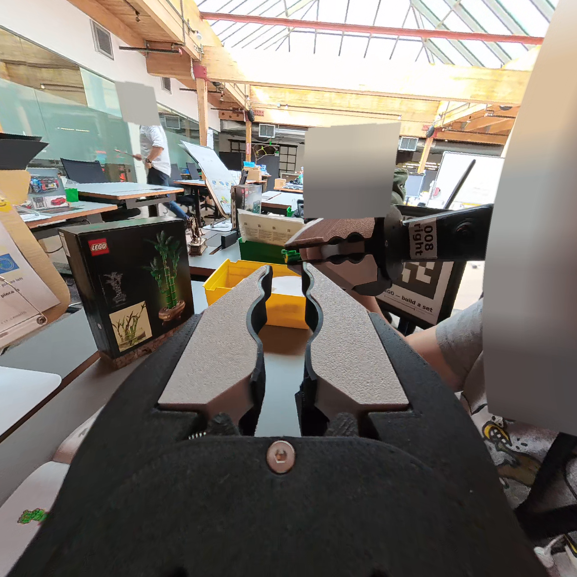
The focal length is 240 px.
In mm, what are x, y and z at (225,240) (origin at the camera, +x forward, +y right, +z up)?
(1135, -294, 225)

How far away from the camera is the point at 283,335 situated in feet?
2.013

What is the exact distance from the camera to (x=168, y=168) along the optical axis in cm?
393.6

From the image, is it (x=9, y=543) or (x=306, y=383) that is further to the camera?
(x=9, y=543)

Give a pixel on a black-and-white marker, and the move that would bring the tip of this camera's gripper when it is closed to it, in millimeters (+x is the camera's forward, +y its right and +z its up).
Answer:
(418, 281), offset (488, 345, 5)

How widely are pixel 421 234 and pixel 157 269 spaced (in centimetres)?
46.1

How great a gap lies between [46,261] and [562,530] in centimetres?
71.6

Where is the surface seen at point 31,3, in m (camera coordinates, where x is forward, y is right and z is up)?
(3.312, -3.517, 3.900)

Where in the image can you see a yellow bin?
[237, 281]

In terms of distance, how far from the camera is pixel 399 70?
4762 millimetres

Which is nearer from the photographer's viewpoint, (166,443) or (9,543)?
(166,443)

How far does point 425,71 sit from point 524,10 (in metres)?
1.731

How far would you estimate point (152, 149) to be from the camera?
366.8 cm

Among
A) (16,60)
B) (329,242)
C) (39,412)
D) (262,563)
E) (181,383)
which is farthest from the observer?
(16,60)

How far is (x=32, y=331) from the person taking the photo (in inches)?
13.78

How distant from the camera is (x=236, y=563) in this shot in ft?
0.124

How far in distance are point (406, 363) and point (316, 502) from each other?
0.047 metres

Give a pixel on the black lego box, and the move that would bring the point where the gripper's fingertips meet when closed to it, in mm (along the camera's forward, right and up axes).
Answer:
(131, 287), offset (293, -289, -12)

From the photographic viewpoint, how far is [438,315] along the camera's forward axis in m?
0.617

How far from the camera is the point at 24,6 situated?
3.239 m
